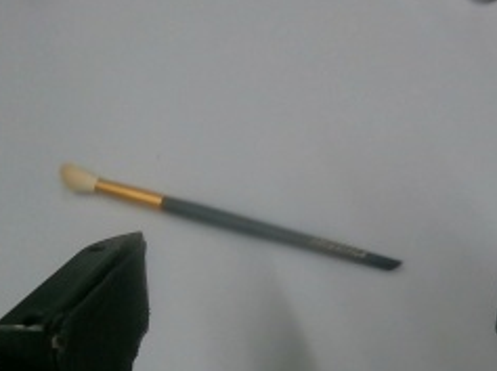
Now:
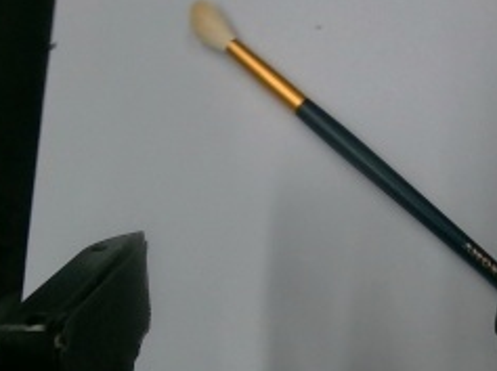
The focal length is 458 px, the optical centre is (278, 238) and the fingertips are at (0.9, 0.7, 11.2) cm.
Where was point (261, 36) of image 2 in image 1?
[117, 172]
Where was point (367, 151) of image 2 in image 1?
[227, 214]
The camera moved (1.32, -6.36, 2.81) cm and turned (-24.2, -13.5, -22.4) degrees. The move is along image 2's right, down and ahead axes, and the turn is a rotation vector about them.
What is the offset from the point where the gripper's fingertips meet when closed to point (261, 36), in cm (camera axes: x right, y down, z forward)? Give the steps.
Same point in image 1: (117, 172)
Lens distortion: small
Without the rotation = (117, 172) rotated by (24.2, 13.5, 22.4) degrees = (294, -86)
Parallax in y = -86 - 36 = -122 px
Pixels from centre = -86 - 238 = -324 px
Depth = (focal length · move down - pixels from centre · move ahead) / parallax = (458 · (-6.36) - (-324) · 2.81) / (-122) = (-2912.88 - (-910.44)) / (-122) = -2002.44 / (-122) = 16.4 cm
Right of the camera = (x - centre x) · depth / focal length = (261 - 278) · 16.4 / 458 = -0.6 cm
Down from the camera = (y - centre y) · depth / focal length = (36 - 238) · 16.4 / 458 = -7.2 cm
Offset = (right, down, depth) - fingertips = (-0.6, -7.2, 16.4) - (0.9, 0.7, 11.2) = (-1.5, -7.9, 5.2) cm
Would closing now pinch that exact spot? no
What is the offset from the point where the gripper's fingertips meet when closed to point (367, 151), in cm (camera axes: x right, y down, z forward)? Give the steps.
Same point in image 1: (227, 214)
Lens distortion: small
Without the rotation = (227, 214) rotated by (24.2, 13.5, 22.4) degrees = (391, 8)
Parallax in y = 8 - 151 = -143 px
Pixels from centre = 8 - 238 = -230 px
Depth = (focal length · move down - pixels from centre · move ahead) / parallax = (458 · (-6.36) - (-230) · 2.81) / (-143) = (-2912.88 - (-646.3)) / (-143) = -2266.58 / (-143) = 15.9 cm
Right of the camera = (x - centre x) · depth / focal length = (367 - 278) · 15.9 / 458 = 3.1 cm
Down from the camera = (y - centre y) · depth / focal length = (151 - 238) · 15.9 / 458 = -3.0 cm
Offset = (right, down, depth) - fingertips = (3.1, -3.0, 15.9) - (0.9, 0.7, 11.2) = (2.2, -3.7, 4.7) cm
Would closing now pinch that exact spot? no
